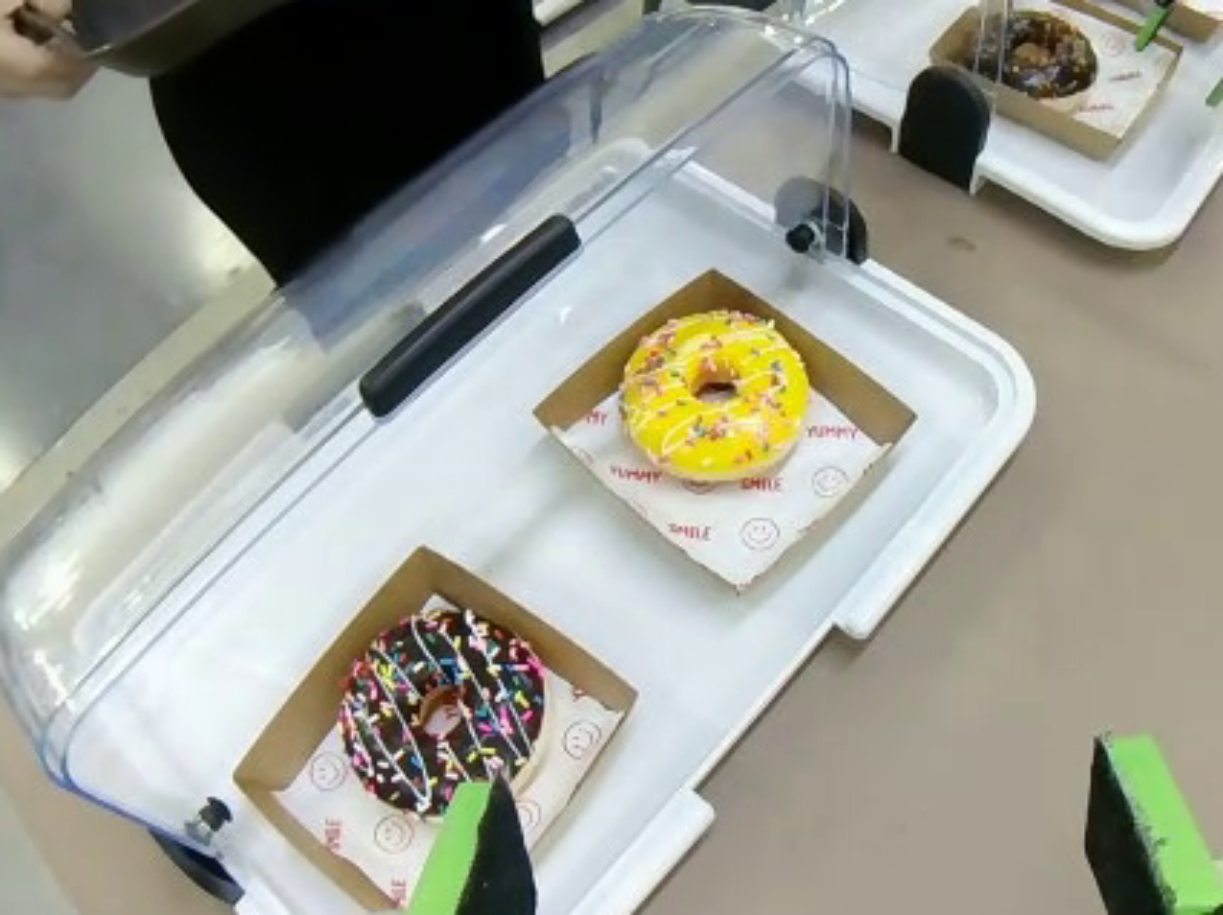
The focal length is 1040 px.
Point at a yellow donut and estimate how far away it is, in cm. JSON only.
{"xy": [740, 433], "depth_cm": 49.1}
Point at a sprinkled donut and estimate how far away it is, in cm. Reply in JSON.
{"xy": [444, 694], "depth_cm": 42.1}
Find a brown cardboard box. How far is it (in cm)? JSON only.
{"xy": [1051, 116], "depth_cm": 62.7}
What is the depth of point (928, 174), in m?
0.632
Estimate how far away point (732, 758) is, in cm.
45.3
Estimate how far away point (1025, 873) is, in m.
0.427
